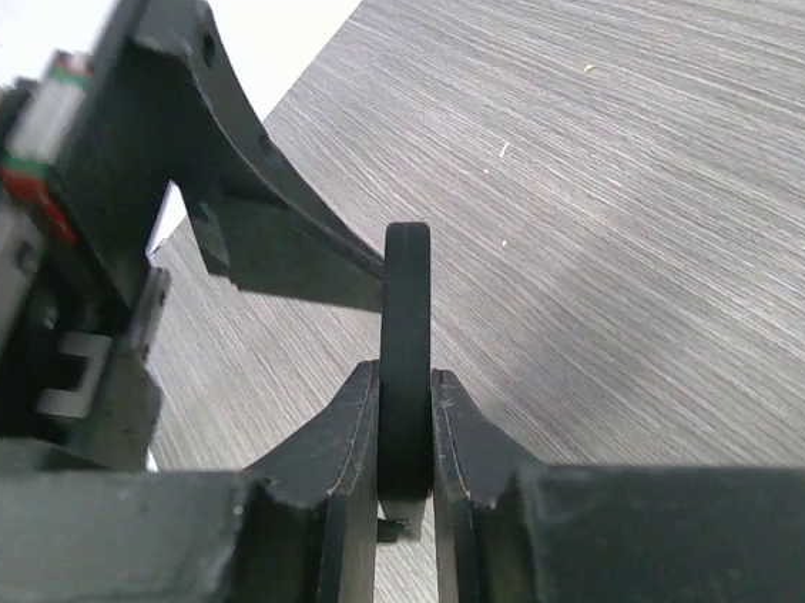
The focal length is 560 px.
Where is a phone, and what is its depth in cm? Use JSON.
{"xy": [409, 334], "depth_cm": 13.0}
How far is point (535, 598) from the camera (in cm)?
3.4
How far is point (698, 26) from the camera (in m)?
0.310
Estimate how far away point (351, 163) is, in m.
0.419
